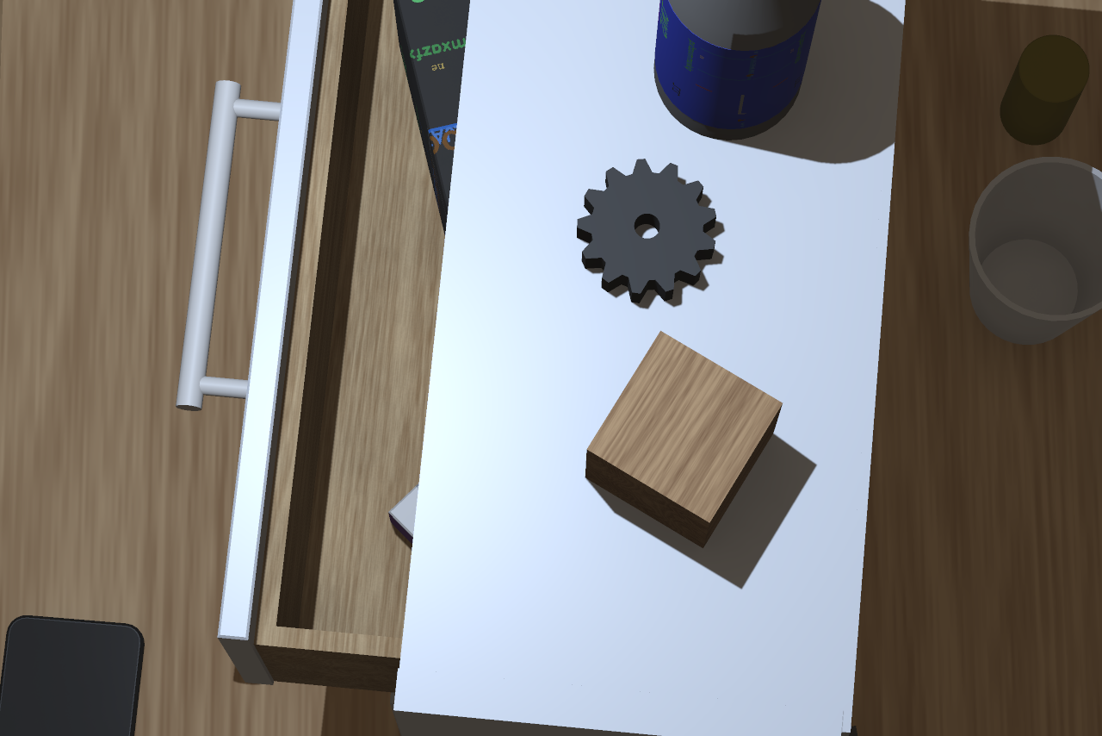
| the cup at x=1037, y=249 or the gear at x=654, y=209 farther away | The cup. |
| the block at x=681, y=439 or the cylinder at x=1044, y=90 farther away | The cylinder. |
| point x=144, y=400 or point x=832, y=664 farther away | Point x=144, y=400. |
